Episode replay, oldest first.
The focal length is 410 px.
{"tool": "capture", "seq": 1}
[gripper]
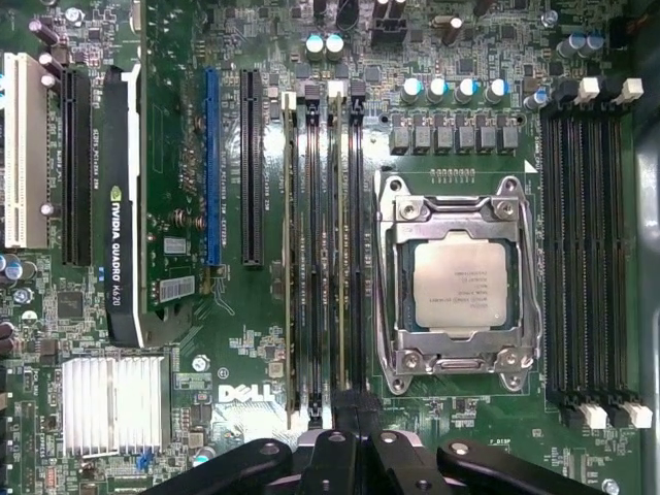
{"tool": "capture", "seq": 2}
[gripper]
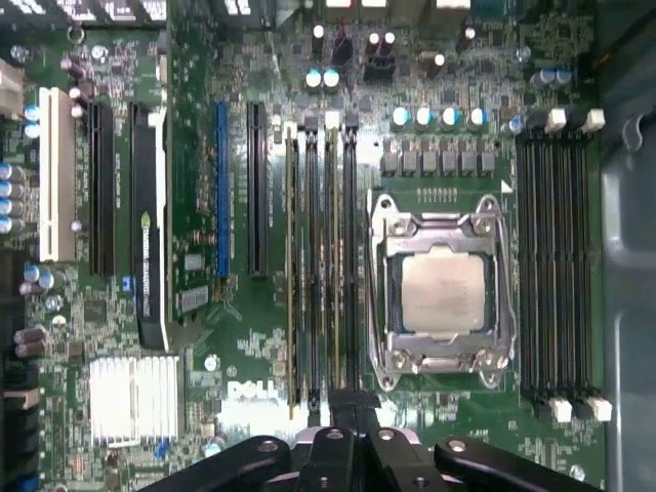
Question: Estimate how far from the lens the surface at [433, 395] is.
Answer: 22 cm

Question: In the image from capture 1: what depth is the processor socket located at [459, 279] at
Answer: 19 cm

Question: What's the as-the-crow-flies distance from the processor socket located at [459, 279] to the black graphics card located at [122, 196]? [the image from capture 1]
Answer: 14 cm

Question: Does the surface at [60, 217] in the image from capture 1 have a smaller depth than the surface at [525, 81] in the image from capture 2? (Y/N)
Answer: Y

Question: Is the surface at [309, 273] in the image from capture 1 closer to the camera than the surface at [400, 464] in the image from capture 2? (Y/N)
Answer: N

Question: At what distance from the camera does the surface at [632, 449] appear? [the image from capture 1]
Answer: 20 cm

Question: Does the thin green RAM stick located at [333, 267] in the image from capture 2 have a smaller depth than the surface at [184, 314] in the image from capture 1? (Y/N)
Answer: N

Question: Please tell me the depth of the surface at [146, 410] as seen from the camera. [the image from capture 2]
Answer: 20 cm

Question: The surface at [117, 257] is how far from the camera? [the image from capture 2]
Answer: 21 cm

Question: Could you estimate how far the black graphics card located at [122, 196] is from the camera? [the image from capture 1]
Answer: 12 cm

